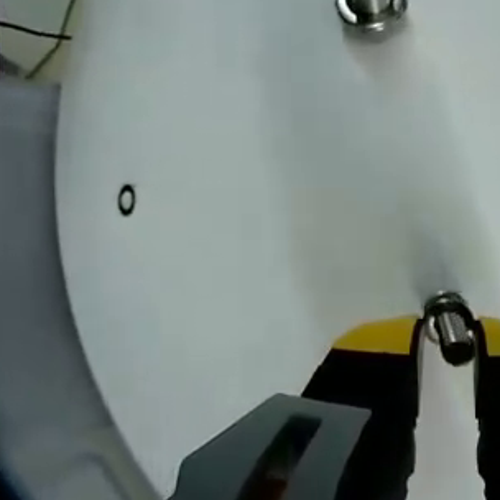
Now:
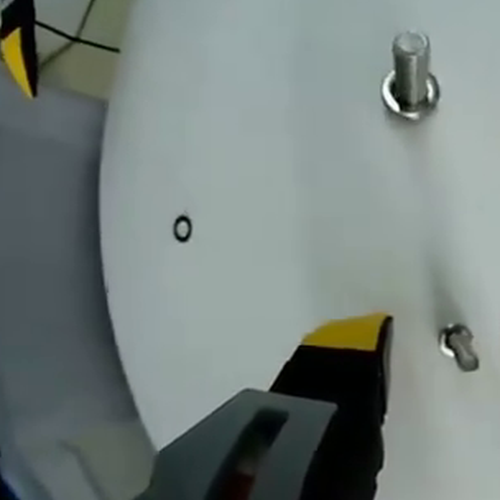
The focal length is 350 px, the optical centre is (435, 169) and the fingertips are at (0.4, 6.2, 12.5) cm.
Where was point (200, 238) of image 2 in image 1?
[147, 210]
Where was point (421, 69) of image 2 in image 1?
out of view
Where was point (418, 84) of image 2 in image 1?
out of view
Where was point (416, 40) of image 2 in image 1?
out of view
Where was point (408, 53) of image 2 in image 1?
out of view
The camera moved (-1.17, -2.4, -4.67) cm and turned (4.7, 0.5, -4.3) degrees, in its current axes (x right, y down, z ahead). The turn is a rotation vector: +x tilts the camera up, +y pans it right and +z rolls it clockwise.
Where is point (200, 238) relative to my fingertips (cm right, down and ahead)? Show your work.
In image 1: (147, 210)
Lens distortion: too large to triangulate
Estimated depth ≈ 19.4 cm
Right of the camera ≈ -15.9 cm
Down from the camera ≈ 4.6 cm
From the fingertips = (right, down, depth) − fingertips = (-15.9, 4.6, 19.4) − (0.4, 6.2, 12.5) = (-16.3, -1.6, 6.9) cm
Between the fingers? no
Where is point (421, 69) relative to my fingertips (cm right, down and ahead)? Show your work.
In image 1: out of view, so can't triangulate
Estimated depth ≈ 17.7 cm
Right of the camera = (x − centre x) × depth / focal length = (421 − 435) × 17.7 / 350 = -0.7 cm
Down from the camera = (y − centre y) × depth / focal length = (69 − 169) × 17.7 / 350 = -5.1 cm
From the fingertips = (right, down, depth) − fingertips = (-0.7, -5.1, 17.7) − (0.4, 6.2, 12.5) = (-1.1, -11.3, 5.2) cm
Between the fingers? no
